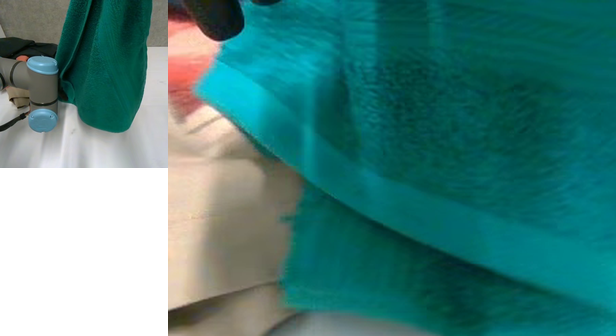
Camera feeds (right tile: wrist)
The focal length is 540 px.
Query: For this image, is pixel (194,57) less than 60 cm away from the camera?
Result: yes
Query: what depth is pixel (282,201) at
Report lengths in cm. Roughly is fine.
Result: 21 cm
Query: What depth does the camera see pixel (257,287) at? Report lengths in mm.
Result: 192 mm
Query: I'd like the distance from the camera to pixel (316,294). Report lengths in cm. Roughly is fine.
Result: 19 cm
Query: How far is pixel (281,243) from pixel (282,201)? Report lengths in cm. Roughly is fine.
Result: 2 cm
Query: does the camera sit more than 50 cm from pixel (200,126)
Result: no
